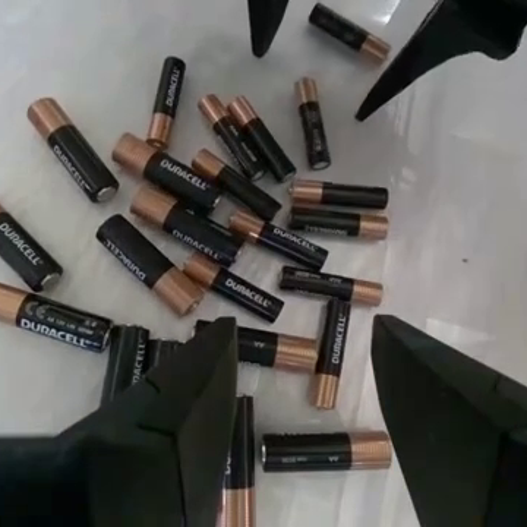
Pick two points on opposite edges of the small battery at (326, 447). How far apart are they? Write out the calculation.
Actual size ≈ 1.3 cm
Edge pixels: (326, 434), (327, 470)
Size in pixels = √((327 − 326)² + (470 − 434)²) = 36 px
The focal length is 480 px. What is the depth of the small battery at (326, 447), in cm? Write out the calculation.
Depth = focal length × actual size / size in pixels = 480 × 1.3 / 36 = 17.3 cm
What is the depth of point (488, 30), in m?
0.158
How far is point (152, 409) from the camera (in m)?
0.064
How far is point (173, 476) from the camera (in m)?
0.056
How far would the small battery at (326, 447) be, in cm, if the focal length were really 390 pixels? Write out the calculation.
Depth = focal length × actual size / size in pixels = 390 × 1.3 / 36 = 14.1 cm
